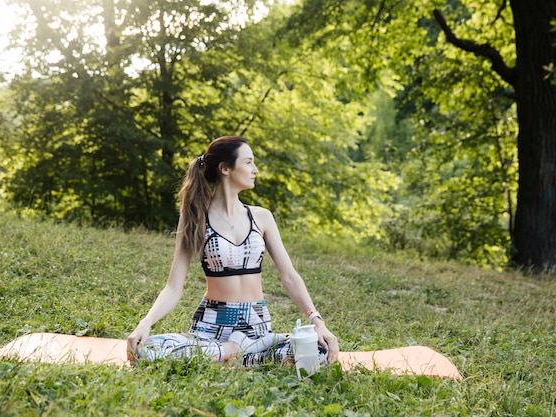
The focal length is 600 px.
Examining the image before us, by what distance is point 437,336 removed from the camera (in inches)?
221

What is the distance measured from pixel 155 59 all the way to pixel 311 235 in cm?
515

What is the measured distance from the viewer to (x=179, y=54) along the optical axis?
11344 millimetres

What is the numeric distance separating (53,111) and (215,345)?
8.72 metres

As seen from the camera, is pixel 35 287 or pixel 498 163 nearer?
pixel 35 287

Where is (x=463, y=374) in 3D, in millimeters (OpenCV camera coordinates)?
(1274, 1140, 4114)

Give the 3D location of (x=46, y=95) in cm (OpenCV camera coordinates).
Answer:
(-419, -204, 1090)

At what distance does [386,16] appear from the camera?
463 inches

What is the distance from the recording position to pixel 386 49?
498 inches

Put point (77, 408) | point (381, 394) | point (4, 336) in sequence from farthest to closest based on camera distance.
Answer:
point (4, 336) → point (381, 394) → point (77, 408)

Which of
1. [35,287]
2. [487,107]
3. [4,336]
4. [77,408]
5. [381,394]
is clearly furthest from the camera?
[487,107]

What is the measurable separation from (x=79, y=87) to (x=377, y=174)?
7336 millimetres

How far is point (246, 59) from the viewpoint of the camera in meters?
11.5

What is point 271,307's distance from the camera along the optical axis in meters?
6.28

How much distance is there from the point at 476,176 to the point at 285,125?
4.70m

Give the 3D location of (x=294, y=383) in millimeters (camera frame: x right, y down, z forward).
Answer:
(91, 966, 3316)

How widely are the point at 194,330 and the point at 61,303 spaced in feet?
6.59

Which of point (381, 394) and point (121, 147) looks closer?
point (381, 394)

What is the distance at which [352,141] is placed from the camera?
1400 cm

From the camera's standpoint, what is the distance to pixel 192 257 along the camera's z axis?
12.9 ft

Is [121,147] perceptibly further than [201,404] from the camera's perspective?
Yes

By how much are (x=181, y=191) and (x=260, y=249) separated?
691 millimetres

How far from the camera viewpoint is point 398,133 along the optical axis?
27096 mm
